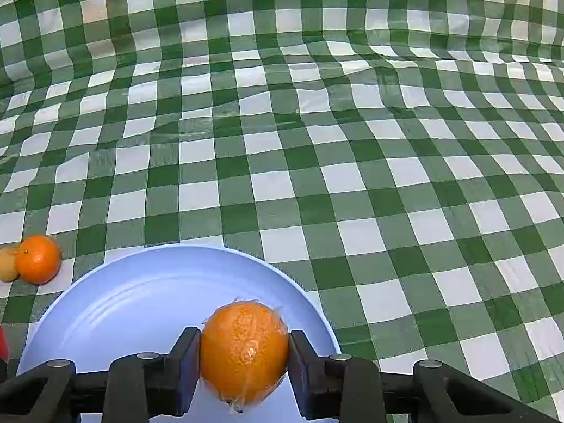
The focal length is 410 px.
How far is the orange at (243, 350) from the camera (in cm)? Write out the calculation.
True size ≈ 3.4 cm
Endpoints: (243, 301), (243, 404)
Apparent size = 404 - 301 = 103 px
Depth = focal length · true size / apparent size = 410 · 3.4 / 103 = 13.5 cm
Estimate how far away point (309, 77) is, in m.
0.424
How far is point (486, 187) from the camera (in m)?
0.320
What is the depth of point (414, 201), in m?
0.319
